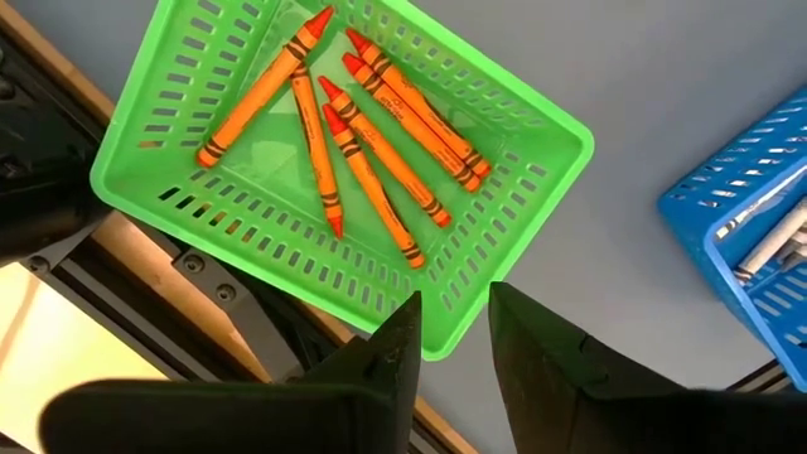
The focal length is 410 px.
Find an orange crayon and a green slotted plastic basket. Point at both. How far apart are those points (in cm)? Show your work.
Orange crayon: pixel (346, 140), depth ≈ 19.2 cm
Green slotted plastic basket: pixel (240, 208), depth ≈ 18.5 cm
Offset in the image plane ≈ 5.7 cm
Depth offset = 19.2 - 18.5 = 0.7 cm
Total distance = √(offset in the image plane² + depth offset²) = √(5.7² + 0.7²) = 5.7 cm
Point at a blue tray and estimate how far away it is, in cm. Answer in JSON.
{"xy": [758, 165], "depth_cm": 17.8}
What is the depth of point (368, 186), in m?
0.201
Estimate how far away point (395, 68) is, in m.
0.181
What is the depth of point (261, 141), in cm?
19.5
